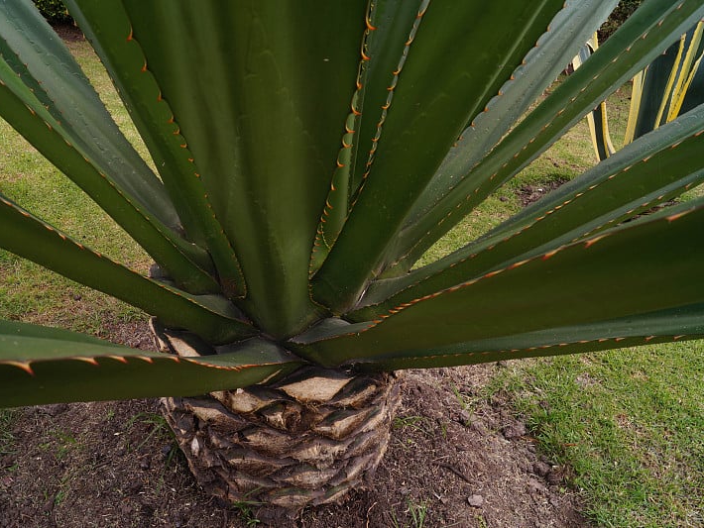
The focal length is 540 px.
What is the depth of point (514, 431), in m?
1.673
